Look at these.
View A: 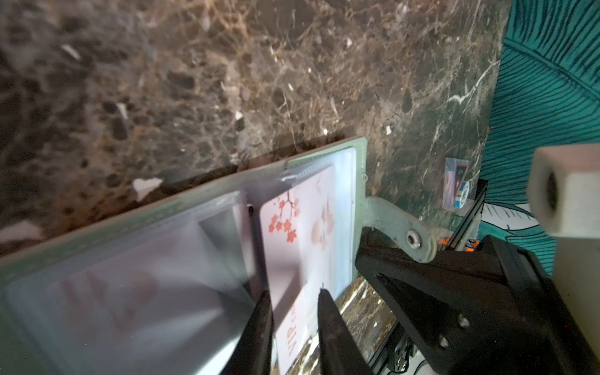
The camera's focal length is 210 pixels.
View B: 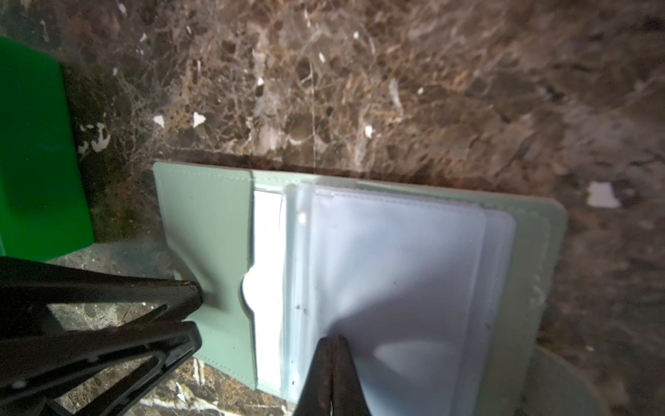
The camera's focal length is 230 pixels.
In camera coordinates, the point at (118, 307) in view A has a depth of 6cm.
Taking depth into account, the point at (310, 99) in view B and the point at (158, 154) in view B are 9cm apart.
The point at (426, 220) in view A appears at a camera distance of 25cm.
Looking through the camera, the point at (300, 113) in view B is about 9cm away.
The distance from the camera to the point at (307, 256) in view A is 11cm.
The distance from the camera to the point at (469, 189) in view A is 35cm.
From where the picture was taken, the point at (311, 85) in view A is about 10cm away.
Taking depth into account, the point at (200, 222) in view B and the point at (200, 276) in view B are 3cm apart.
